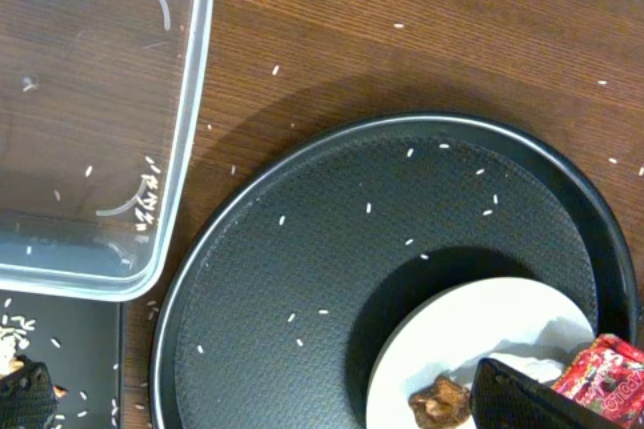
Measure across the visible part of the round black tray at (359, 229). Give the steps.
Real size ≈ 33.1 cm
Opposite edges: (152, 398), (588, 182)
Size in the image = sqrt((588 - 152)^2 + (398 - 182)^2) = 487 px
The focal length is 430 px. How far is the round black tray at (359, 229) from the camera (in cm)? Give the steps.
Depth = focal length * real size / size in the image = 430 * 33.1 / 487 = 29.2 cm
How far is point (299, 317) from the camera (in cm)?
30.3
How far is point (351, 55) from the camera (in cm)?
28.2
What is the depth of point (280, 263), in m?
0.294
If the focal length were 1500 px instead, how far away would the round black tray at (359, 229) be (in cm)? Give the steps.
Depth = focal length * real size / size in the image = 1500 * 33.1 / 487 = 102.0 cm
